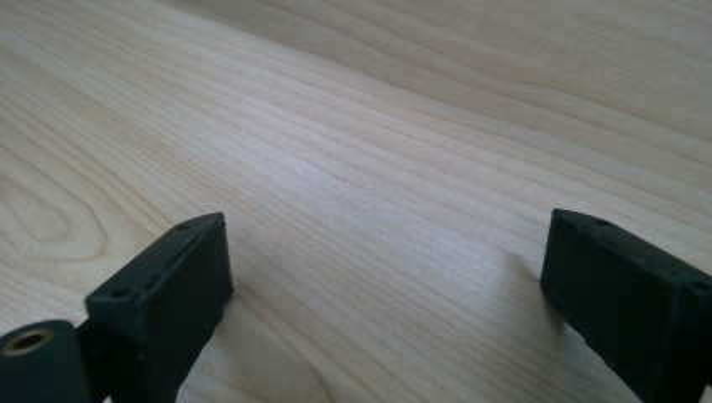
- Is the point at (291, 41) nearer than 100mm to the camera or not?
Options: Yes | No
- No
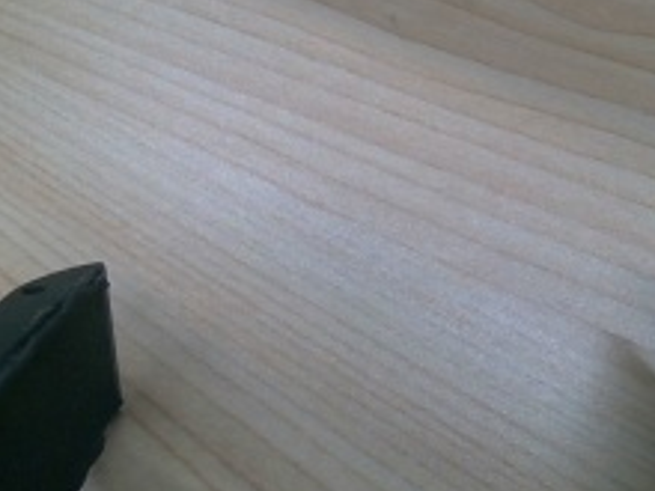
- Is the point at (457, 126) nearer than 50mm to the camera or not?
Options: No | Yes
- No
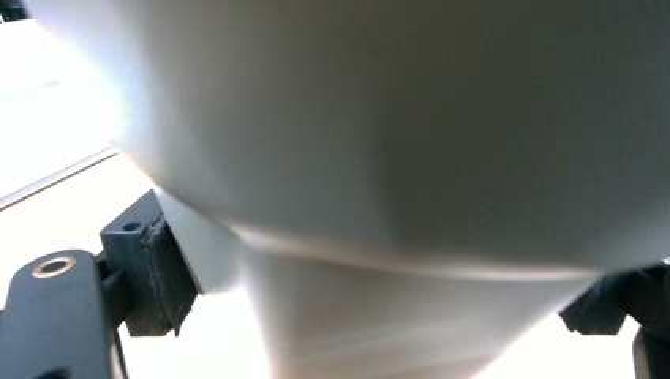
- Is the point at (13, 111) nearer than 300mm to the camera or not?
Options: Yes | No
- Yes
